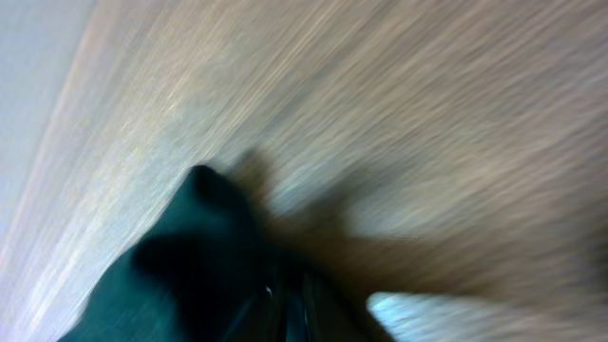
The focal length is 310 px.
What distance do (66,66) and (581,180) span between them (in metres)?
0.379

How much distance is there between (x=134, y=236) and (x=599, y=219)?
0.680 feet

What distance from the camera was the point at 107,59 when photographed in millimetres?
237

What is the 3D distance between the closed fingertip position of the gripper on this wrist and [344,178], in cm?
3.5

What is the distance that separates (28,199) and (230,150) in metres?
0.371

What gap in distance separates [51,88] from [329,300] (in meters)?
0.363

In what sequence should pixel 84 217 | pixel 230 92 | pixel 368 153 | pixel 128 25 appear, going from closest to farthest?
pixel 368 153
pixel 230 92
pixel 128 25
pixel 84 217

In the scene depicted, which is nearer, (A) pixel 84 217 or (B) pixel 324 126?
(B) pixel 324 126

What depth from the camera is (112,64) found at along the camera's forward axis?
231 millimetres

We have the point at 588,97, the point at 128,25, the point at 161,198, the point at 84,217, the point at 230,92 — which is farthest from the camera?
the point at 84,217

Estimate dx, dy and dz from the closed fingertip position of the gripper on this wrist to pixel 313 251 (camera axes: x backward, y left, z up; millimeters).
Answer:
(-9, -4, 7)

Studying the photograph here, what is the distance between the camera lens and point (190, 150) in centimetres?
15.5

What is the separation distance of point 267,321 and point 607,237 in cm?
6.9

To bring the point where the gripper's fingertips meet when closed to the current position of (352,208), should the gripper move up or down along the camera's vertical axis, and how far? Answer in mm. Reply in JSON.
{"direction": "up", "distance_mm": 23}

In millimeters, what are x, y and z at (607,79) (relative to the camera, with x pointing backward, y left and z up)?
(-62, -62, 18)

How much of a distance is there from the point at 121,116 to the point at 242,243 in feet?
0.507

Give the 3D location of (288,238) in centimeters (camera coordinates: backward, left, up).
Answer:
(-11.1, 0.5, -2.5)

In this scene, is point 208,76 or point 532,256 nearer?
point 532,256

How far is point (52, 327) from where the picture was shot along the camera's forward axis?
271 mm

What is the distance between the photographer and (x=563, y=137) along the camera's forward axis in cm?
6.6

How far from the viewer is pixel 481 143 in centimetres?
7.5

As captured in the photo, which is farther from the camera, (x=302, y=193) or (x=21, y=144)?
(x=21, y=144)

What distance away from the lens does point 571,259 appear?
0.063 meters

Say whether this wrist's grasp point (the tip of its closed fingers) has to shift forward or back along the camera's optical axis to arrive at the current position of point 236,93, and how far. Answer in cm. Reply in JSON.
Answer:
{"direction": "forward", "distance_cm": 4.1}

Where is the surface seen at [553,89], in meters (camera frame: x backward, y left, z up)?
(-0.067, -0.056, 0.018)

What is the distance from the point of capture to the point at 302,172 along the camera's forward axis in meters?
0.109

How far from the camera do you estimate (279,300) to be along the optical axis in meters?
0.071
